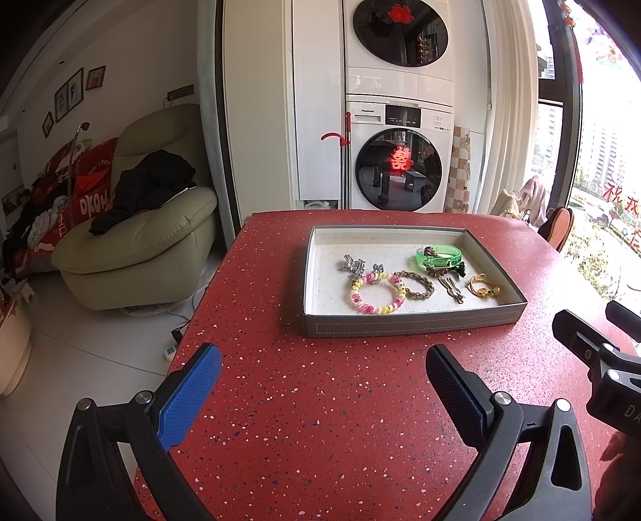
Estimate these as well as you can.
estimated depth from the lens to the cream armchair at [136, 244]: 76.3 centimeters
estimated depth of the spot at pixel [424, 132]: 108.5 centimeters
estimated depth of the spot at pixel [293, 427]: 18.6 centimeters
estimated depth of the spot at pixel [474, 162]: 128.8 centimeters
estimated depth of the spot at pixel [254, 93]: 77.4 centimeters
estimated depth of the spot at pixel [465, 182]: 127.1 centimeters
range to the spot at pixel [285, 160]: 95.5 centimeters
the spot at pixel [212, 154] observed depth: 93.6 centimeters
